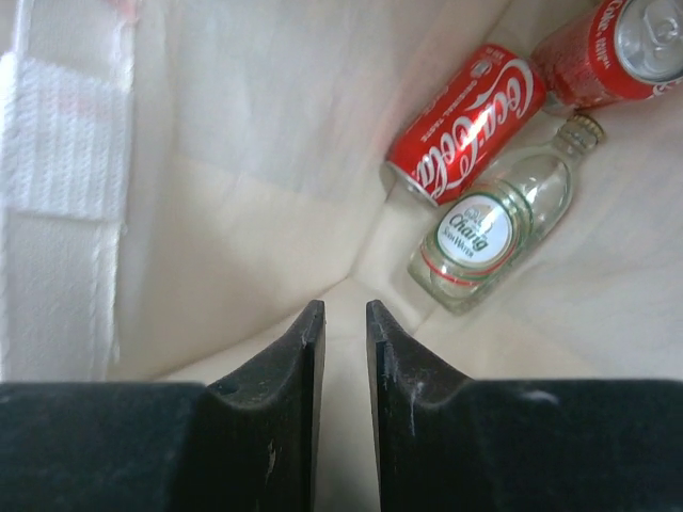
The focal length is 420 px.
Of the spot at column 485, row 211 and the spot at column 616, row 441, the one farther from the camera is the spot at column 485, row 211.
Comparing how far the spot at column 282, row 348 and the spot at column 528, row 85 are from the camera, the nearer is the spot at column 282, row 348.
From where the picture was taken, the spot at column 600, row 118 is about 29 centimetres away.
The distance separating the spot at column 600, row 118 and the spot at column 485, row 211 is roughly 11 centimetres.
From the spot at column 282, row 348 to the spot at column 18, row 467 it is 7 centimetres.
The distance from the spot at column 616, row 441 to the spot at column 354, row 230 is 31 centimetres.
The distance from the camera to the spot at column 354, row 230 is 33 centimetres.
In this image, the depth of the spot at column 18, row 467 is roughly 3 centimetres.
